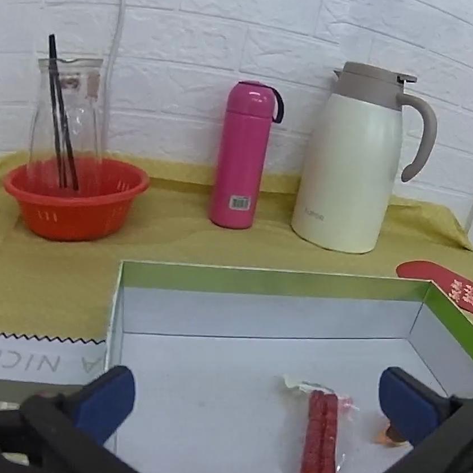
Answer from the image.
Is the cream thermos jug closer to the right or left edge of the photo? Return JSON. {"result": "right"}
The cream thermos jug would fall on which page of a book spread, left or right, if the image is printed as-is? Return JSON. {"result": "right"}
